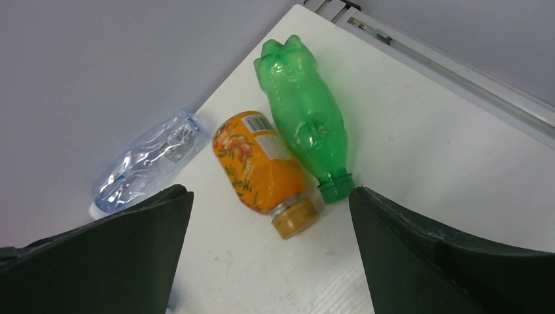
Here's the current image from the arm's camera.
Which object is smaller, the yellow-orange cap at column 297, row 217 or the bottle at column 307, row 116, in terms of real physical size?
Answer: The yellow-orange cap
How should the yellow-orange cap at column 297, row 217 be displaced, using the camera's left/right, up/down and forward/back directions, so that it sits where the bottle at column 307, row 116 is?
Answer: Right 0.9 cm, up 8.7 cm, forward 0.7 cm
